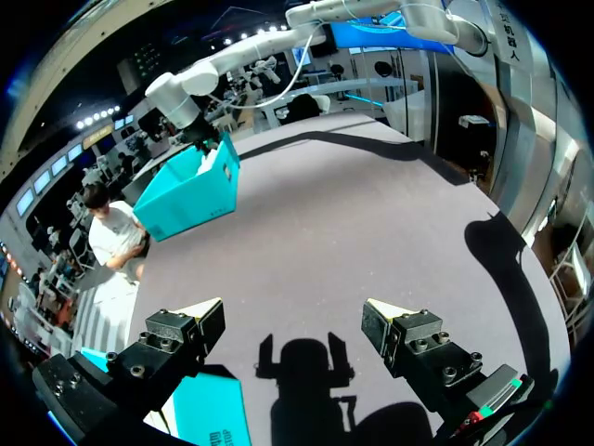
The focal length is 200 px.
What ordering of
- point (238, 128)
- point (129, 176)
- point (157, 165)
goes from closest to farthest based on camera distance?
point (157, 165), point (238, 128), point (129, 176)

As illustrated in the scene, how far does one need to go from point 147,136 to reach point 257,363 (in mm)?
6457

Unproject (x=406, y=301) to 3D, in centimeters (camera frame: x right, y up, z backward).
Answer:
(16.9, -11.2, -24.8)

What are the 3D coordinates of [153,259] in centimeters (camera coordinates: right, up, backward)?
(-42.4, -9.6, -47.3)

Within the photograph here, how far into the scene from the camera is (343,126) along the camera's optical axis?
0.772 meters

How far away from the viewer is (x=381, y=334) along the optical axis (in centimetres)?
7.9

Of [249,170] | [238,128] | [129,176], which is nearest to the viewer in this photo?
[249,170]

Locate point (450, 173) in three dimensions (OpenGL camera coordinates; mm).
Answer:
(435, 152, -408)

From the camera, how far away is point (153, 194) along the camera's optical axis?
1.814ft

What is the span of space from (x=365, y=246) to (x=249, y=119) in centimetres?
309.4

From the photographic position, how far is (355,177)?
48.7cm

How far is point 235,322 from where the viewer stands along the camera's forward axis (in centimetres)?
29.5

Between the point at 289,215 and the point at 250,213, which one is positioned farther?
the point at 250,213

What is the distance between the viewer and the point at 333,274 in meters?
0.318

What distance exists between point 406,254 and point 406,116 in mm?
1914

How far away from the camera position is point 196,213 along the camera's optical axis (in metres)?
0.492

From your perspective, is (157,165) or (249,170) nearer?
(249,170)

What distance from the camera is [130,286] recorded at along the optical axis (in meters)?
0.960

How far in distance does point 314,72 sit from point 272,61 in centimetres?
288.0

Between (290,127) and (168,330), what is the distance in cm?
102.8

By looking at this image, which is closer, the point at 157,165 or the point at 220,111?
the point at 157,165

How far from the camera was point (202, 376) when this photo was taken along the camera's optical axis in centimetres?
21.9

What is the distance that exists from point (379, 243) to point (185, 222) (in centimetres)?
49.9
